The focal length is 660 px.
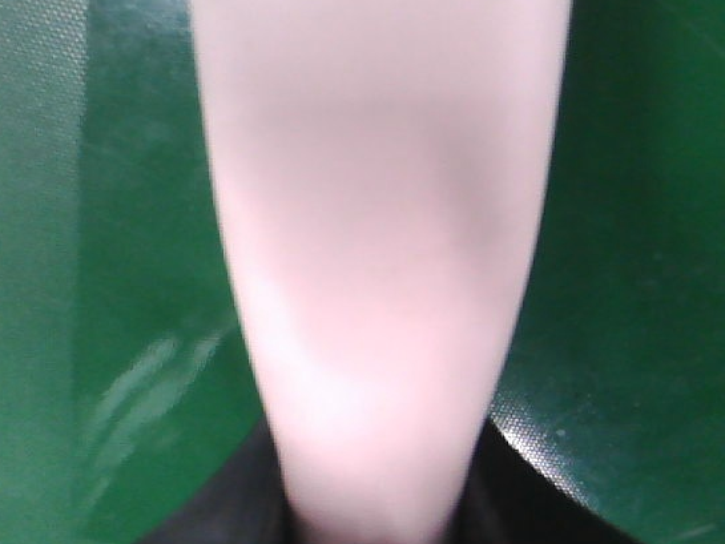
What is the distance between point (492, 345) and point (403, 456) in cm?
1.9

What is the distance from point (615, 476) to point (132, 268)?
14.0 cm

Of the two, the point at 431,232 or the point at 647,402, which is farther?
the point at 647,402

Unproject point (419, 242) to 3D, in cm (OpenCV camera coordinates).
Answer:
(0.7, -0.4, 7.9)

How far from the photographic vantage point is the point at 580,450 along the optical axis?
0.178 meters

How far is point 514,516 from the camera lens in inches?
3.04

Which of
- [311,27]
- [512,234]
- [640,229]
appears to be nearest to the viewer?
[311,27]

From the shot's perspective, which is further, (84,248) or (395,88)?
(84,248)

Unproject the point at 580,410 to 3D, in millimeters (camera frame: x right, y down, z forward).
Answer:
(58, 37, 175)

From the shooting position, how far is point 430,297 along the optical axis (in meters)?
0.081

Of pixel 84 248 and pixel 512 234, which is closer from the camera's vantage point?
pixel 512 234

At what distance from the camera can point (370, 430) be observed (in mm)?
83

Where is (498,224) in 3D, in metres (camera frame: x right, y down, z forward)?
(0.019, -0.007, 0.089)

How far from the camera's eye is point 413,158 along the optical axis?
0.252 ft

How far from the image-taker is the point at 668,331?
16.3 cm

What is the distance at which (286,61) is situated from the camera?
0.246ft

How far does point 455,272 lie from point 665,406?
0.380ft

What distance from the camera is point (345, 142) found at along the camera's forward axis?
7.6 centimetres

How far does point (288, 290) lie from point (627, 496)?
14.3 cm

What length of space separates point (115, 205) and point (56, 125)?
2.2cm

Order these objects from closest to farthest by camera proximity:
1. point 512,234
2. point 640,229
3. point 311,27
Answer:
point 311,27 < point 512,234 < point 640,229

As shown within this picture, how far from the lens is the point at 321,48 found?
7.3 cm
